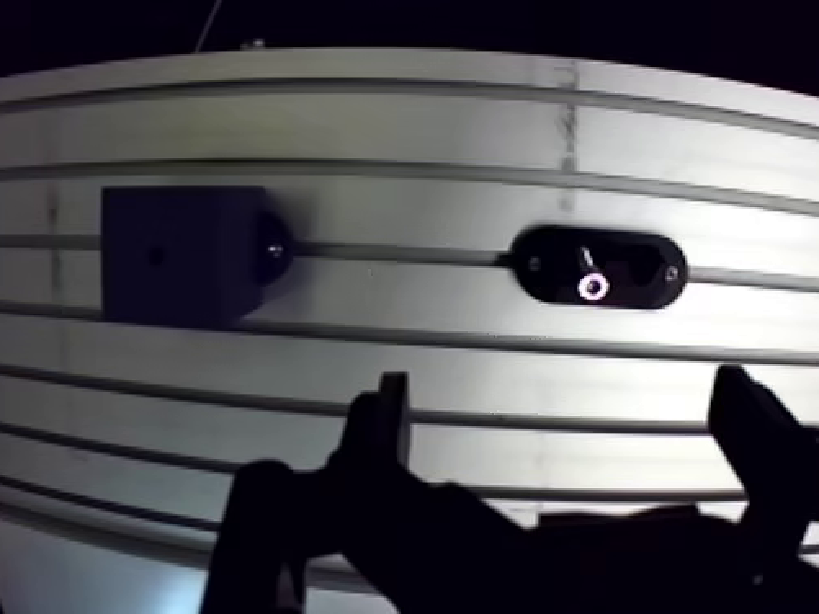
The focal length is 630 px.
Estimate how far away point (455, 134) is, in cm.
35.6
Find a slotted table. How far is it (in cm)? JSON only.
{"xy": [416, 351], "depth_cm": 38.0}
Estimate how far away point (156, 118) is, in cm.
35.9
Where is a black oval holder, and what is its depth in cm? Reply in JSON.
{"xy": [649, 266], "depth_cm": 33.7}
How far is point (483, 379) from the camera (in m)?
0.381
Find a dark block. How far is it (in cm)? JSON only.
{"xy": [180, 247], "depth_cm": 30.2}
